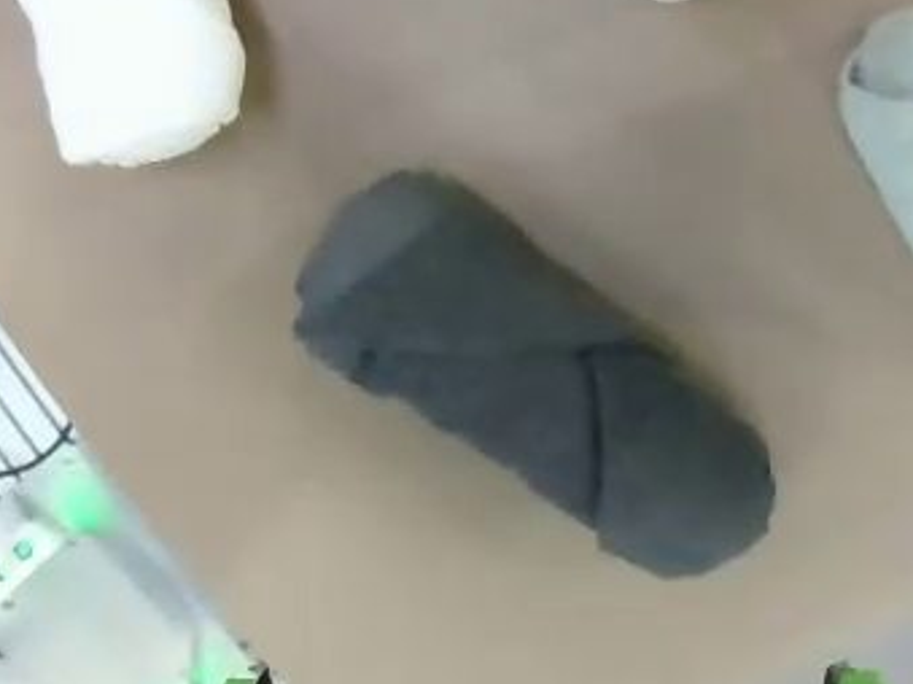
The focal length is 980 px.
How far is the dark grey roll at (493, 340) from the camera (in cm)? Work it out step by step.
Actual size: about 20.4 cm
Endpoints: (326, 229), (765, 522)
Apparent size = sqrt((765 - 326)^2 + (522 - 229)^2) = 528 px
Depth = focal length * actual size / apparent size = 980 * 20.4 / 528 = 37.9 cm
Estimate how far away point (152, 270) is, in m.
0.43
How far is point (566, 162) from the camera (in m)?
0.40
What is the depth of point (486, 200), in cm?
40.2
